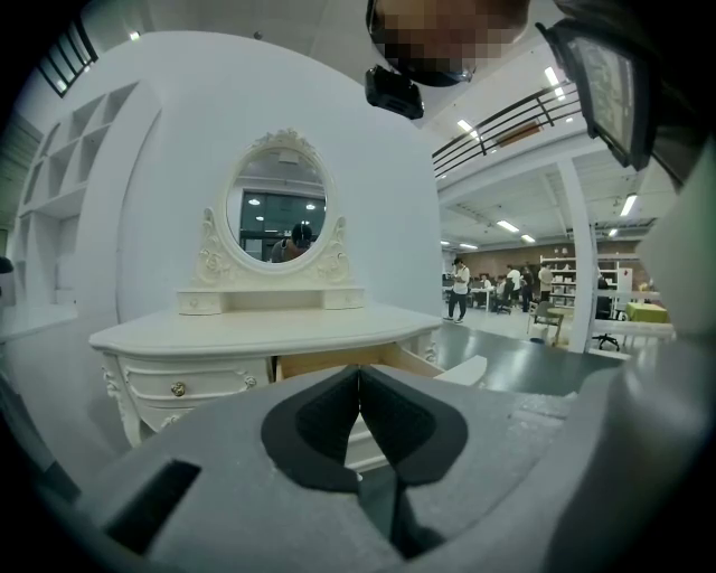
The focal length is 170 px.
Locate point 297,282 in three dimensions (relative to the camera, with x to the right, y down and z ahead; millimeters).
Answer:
(-259, -3, 696)

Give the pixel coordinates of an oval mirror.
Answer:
(278, 212)

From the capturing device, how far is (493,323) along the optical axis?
9.932 feet

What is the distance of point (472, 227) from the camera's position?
404.2 cm

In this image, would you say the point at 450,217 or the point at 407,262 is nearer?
the point at 407,262

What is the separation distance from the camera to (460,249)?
455.0 cm

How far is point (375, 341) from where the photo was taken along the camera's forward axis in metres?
0.374

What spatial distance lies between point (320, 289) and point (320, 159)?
0.633 m

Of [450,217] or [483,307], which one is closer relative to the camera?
[450,217]

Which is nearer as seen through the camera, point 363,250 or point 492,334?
point 363,250

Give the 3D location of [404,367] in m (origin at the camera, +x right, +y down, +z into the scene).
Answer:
(0.121, 0.219, 0.402)

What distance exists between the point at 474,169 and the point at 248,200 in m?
3.365

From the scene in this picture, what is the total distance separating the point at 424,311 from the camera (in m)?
1.023

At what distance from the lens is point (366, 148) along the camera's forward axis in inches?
33.08

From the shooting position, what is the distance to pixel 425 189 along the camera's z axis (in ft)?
3.413

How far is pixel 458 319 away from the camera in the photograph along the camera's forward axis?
349.7 cm

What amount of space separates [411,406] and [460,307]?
14.146 ft

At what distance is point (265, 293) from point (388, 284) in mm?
607
